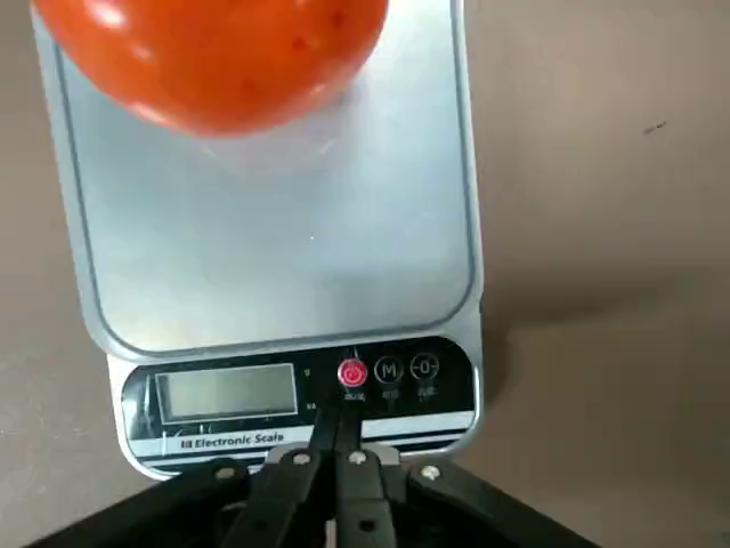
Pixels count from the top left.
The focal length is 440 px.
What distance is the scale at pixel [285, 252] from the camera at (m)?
0.158 m
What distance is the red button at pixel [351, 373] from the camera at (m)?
0.179 m
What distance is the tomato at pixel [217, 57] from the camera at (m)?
0.095 m
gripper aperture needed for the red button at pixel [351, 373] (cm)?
1.2 cm
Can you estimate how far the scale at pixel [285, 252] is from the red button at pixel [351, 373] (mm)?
57 mm
